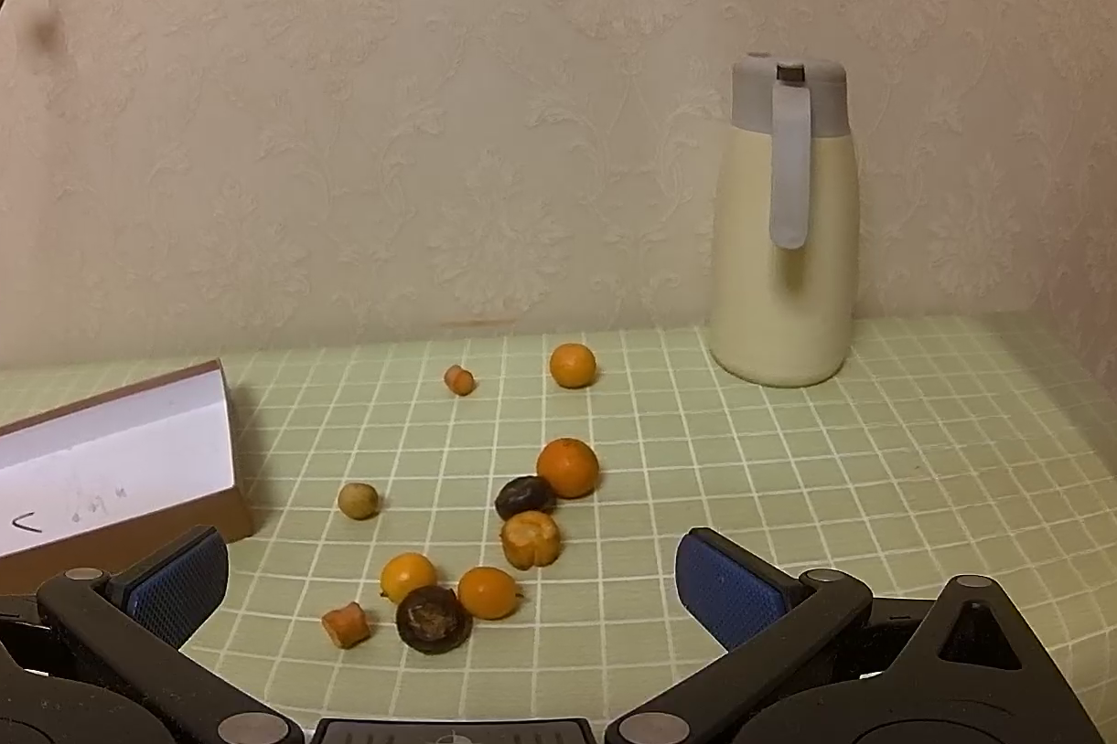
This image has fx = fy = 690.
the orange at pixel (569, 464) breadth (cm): 4
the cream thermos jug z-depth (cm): 43
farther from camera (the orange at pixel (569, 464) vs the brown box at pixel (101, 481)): brown box
